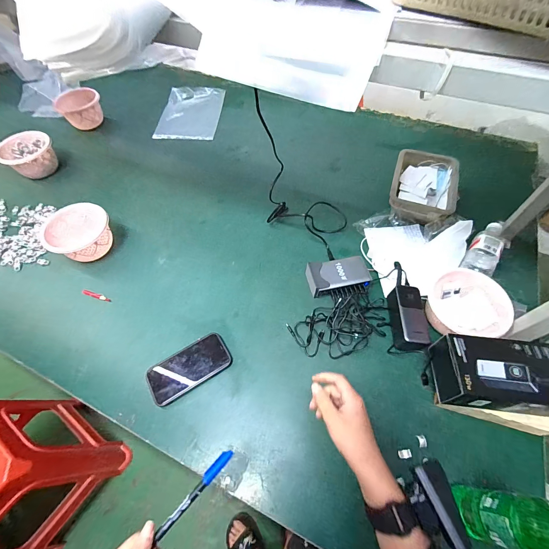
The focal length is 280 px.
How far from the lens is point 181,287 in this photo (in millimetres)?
669

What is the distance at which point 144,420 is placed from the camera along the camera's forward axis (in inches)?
20.35

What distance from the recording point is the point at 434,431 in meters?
0.49

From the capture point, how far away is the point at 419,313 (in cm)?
57.3

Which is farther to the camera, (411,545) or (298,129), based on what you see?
(298,129)

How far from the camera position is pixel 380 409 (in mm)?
515

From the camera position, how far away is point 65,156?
909mm

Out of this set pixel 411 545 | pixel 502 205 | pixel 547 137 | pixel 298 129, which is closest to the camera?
pixel 411 545

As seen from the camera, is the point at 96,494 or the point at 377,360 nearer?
the point at 377,360

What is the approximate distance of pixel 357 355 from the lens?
566mm

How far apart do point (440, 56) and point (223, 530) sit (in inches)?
52.05

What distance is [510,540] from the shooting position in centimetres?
31.5

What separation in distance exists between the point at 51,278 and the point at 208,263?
382 mm

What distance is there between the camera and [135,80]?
108.0 centimetres

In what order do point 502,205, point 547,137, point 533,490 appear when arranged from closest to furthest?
point 533,490
point 502,205
point 547,137

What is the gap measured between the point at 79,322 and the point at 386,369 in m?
0.67

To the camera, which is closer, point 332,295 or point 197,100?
point 332,295

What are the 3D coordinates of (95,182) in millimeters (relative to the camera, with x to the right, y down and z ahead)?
(-550, -283, 862)

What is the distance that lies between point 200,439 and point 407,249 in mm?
604

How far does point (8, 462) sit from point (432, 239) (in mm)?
1152

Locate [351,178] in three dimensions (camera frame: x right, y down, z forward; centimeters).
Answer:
(22.5, -28.0, 82.3)

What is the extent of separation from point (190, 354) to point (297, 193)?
516mm

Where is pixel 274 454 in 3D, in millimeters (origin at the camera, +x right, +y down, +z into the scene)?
(0, 309, 483)
